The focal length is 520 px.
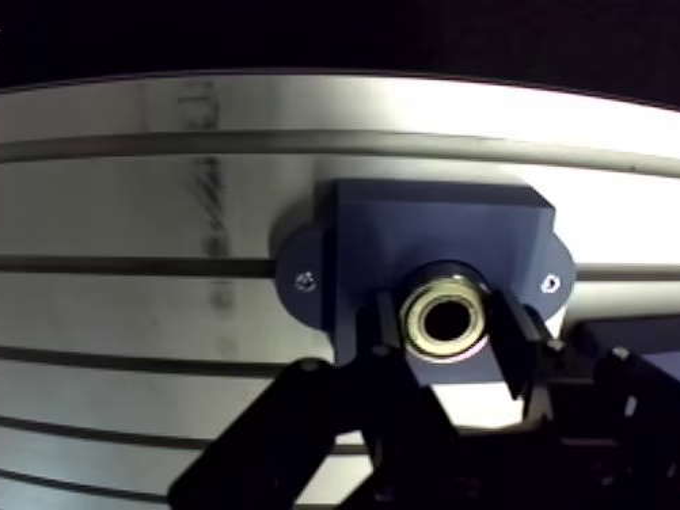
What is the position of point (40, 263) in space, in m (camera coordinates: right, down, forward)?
(-0.134, 0.004, 0.205)

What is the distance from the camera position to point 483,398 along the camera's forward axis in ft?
0.766

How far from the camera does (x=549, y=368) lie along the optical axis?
0.402ft

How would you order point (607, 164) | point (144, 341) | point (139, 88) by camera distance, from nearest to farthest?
1. point (139, 88)
2. point (607, 164)
3. point (144, 341)

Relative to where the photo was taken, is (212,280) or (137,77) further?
(212,280)

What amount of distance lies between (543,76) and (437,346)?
10.8 centimetres

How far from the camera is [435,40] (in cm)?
17.3

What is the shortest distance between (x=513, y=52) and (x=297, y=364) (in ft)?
0.438

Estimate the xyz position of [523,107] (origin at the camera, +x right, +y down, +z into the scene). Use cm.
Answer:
(6.7, -5.4, 17.7)

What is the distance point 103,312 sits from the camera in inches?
8.24

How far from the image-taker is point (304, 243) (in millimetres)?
189

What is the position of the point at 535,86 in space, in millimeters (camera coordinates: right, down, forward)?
(72, -63, 177)

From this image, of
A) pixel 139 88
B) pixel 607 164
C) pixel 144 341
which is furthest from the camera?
pixel 144 341

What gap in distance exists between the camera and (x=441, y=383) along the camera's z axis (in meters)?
0.197

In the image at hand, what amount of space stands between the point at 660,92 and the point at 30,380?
0.322 metres

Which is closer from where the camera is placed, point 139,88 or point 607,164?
point 139,88

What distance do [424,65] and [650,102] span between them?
9.7 cm

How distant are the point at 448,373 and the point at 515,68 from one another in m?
0.119

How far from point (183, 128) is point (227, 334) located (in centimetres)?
8.7

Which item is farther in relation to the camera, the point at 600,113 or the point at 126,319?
the point at 126,319

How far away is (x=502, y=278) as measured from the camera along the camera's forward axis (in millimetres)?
178

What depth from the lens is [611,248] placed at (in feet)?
0.661

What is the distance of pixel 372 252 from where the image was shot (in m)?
0.173
